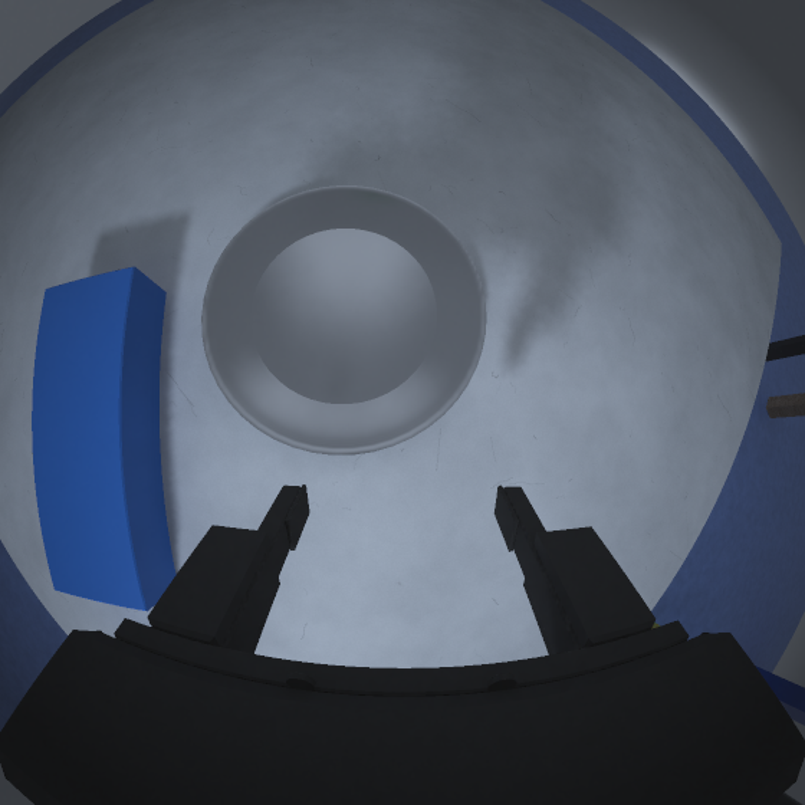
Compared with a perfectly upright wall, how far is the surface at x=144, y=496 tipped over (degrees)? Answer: 0 degrees.
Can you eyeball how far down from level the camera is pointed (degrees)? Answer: 81 degrees.
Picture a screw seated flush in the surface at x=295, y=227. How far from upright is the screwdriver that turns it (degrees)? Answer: 20 degrees.
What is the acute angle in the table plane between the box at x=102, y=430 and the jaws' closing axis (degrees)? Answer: 87 degrees.
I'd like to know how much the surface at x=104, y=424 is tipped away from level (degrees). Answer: 0 degrees.
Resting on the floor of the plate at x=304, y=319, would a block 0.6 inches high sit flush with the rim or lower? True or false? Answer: False.
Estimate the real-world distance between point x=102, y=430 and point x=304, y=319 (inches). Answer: 4.3 inches.
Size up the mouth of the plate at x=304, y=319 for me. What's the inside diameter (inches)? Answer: 5.3 inches.
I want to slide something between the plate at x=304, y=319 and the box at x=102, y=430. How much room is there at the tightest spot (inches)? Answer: 1.1 inches.
